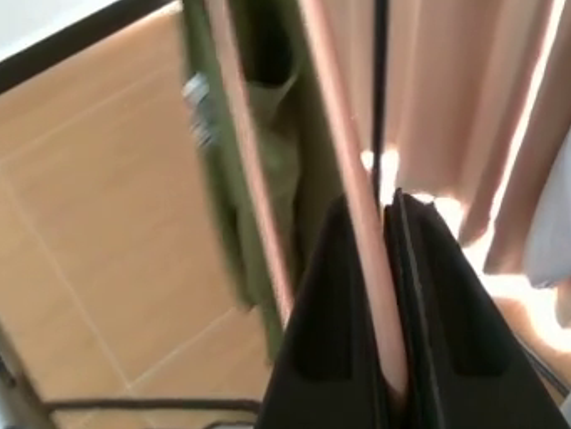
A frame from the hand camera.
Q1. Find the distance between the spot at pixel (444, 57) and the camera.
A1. 0.88 meters

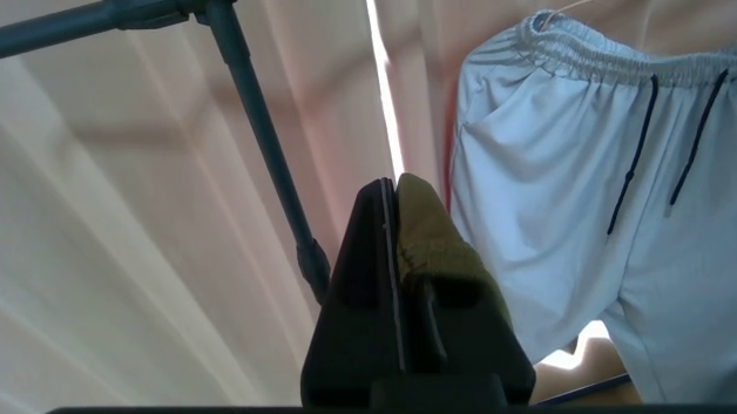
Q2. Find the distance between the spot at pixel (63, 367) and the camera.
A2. 0.70 meters

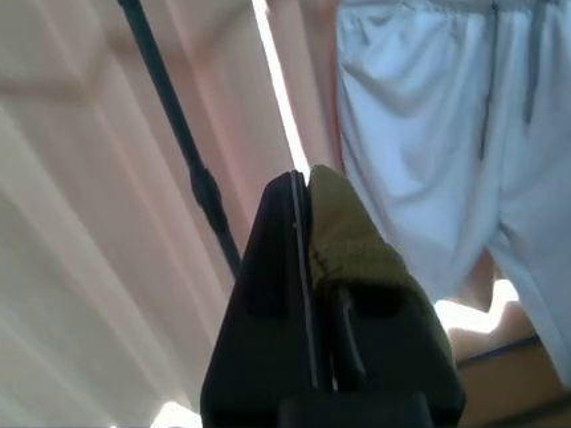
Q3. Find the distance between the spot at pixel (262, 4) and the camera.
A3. 0.59 meters

